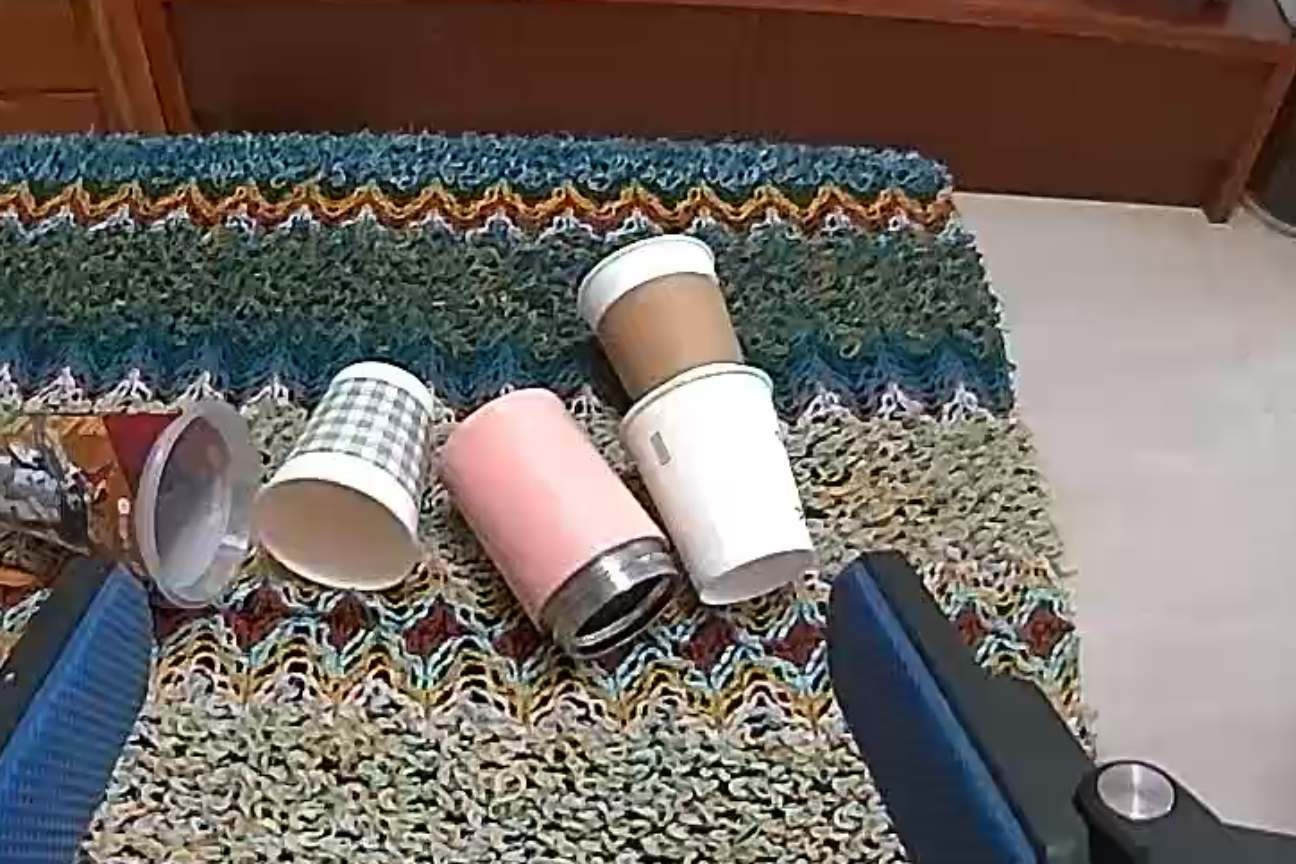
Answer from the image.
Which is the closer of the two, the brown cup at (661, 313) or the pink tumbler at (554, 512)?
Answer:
the pink tumbler
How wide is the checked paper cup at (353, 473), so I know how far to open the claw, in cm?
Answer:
around 6.1 centimetres
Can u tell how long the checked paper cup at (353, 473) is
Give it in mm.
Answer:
around 97 millimetres
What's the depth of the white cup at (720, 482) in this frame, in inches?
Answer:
around 17.2 inches
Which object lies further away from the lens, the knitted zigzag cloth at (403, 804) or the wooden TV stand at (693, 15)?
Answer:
the wooden TV stand
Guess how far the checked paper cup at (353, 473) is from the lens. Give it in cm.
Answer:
around 42.9 centimetres
